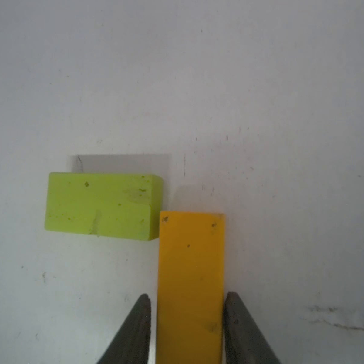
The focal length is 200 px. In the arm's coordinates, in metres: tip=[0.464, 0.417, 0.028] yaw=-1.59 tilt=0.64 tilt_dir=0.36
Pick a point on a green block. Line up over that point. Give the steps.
Green block: at (102, 206)
Spot straight below the gripper: (184, 306)
Gap right in the picture ≈ -0.036 m
Gap up in the picture ≈ 0.042 m
Picture right, in the arm's axes = (cos(yaw), sin(yaw)) = (cos(-1.59), sin(-1.59)) = (-0.019, -1.000)
Picture up, in the arm's axes = (-sin(yaw), cos(yaw)) = (1.000, -0.019)
Move = gap right × picture right + gap up × picture up = -0.036 × (-0.019, -1.000) + 0.042 × (1.000, -0.019) = (0.043, 0.035) m
Target = tip + move = (0.464, 0.417) + (0.043, 0.035) = (0.507, 0.452) m
Length of the move = √(0.043² + 0.035²) = 0.055 m
Lined up to begin with (within 0.02 m)? 0.055 ≥ 0.02, so no
